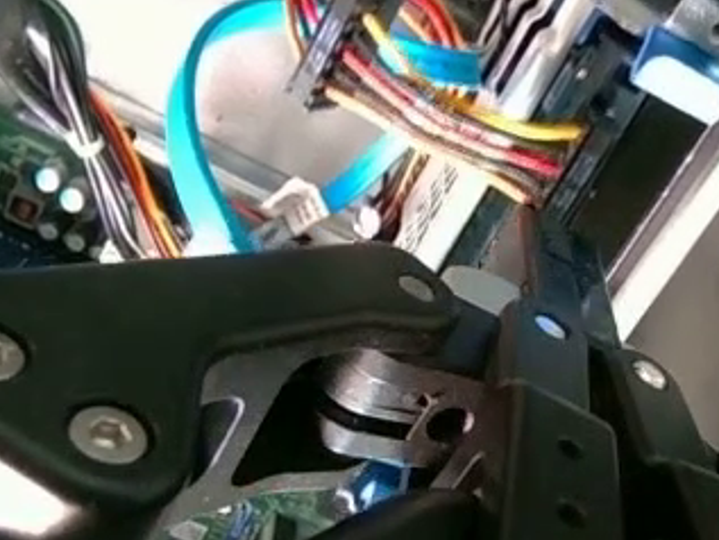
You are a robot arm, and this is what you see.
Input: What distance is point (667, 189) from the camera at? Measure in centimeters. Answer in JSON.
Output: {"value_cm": 16.4}
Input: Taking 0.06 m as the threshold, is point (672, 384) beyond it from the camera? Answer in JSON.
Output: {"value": true}
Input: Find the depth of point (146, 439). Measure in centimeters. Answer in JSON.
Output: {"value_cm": 7.6}
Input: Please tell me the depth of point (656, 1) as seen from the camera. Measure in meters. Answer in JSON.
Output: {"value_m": 0.151}
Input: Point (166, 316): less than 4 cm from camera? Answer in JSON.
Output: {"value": false}
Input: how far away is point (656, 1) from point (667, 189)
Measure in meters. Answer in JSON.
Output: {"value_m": 0.034}
